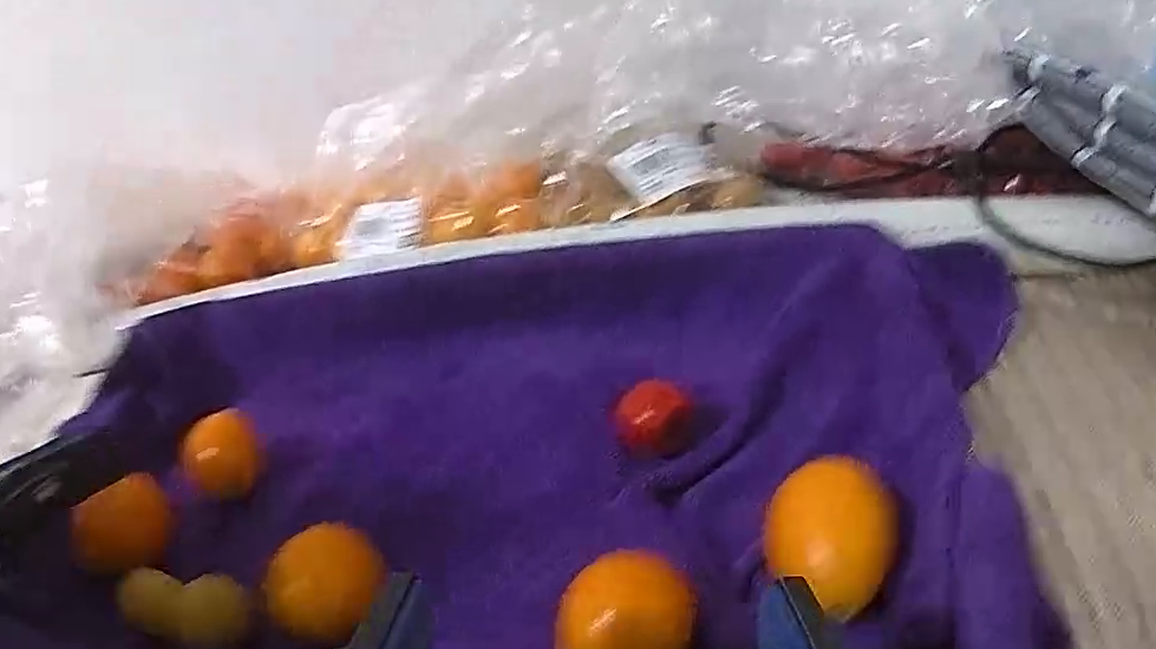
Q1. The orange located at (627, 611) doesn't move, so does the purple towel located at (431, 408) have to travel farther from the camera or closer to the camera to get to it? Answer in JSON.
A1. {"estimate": "closer"}

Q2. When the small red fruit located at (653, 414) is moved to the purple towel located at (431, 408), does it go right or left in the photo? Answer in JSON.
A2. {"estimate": "left"}

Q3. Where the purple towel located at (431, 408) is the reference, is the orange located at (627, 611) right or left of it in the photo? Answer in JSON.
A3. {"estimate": "right"}

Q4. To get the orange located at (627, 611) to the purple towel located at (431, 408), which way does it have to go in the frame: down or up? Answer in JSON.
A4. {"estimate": "up"}

